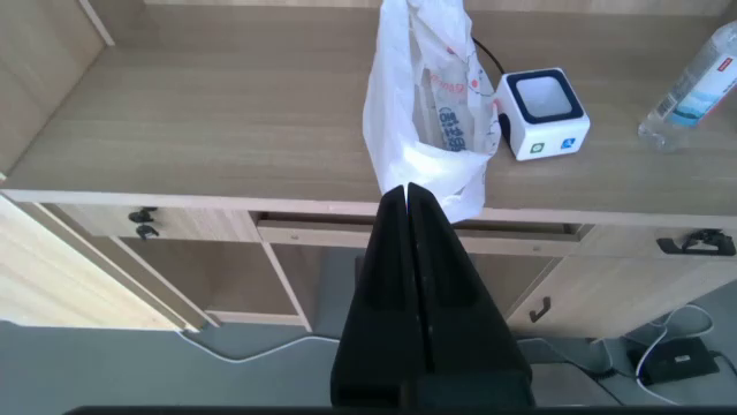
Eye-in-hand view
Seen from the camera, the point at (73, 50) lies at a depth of 0.62 m.
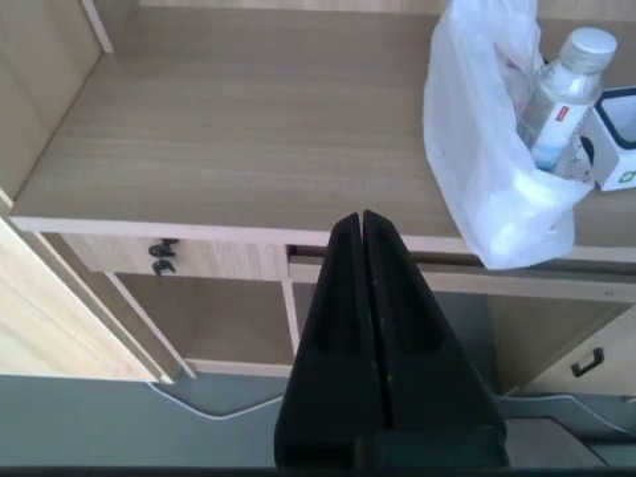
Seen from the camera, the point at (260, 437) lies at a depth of 1.04 m.
